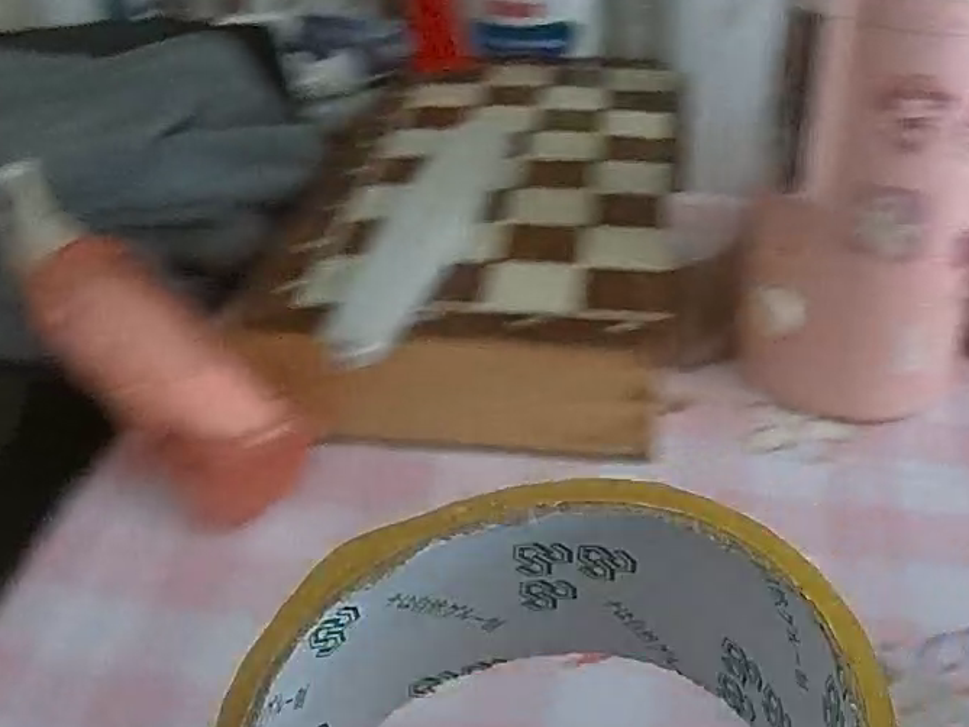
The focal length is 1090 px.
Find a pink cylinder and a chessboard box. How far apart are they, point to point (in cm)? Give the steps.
Pink cylinder: at (911, 38), depth ≈ 28.5 cm
Chessboard box: at (540, 346), depth ≈ 33.3 cm
Gap across the image ≈ 13.9 cm
Depth gap = 33.3 − 28.5 = 4.8 cm
Total distance = √(gap across the image² + depth gap²) = √(13.9² + 4.8²) = 14.7 cm
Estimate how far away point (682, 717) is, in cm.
28.1
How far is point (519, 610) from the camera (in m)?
0.16
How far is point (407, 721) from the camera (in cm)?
27.9
